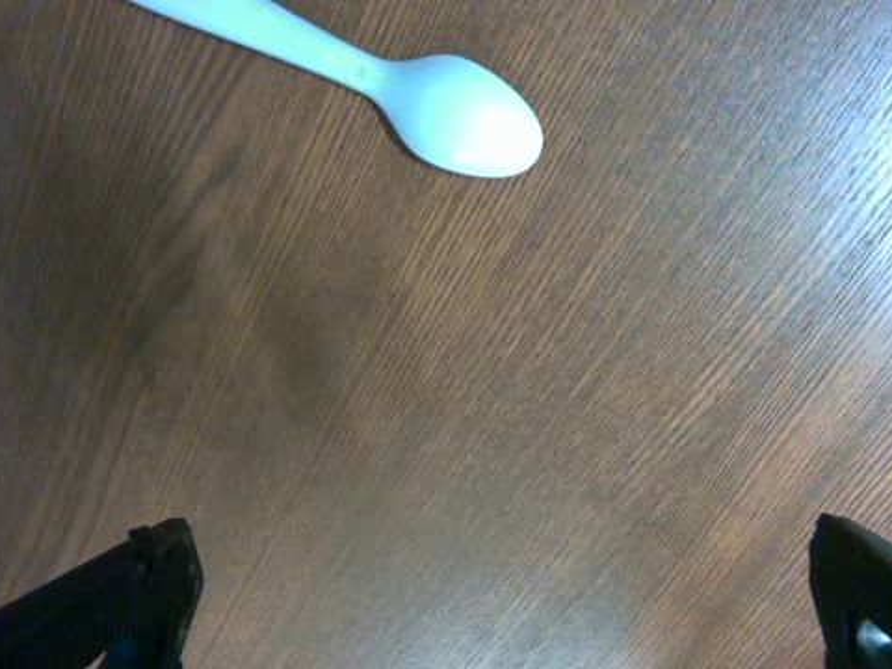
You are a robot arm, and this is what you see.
Before approaching the white spoon, the arm must first move 9 millimetres to the left and 53 millimetres up.
The fingertips would draw even with the white spoon after a forward move of 128 millimetres.
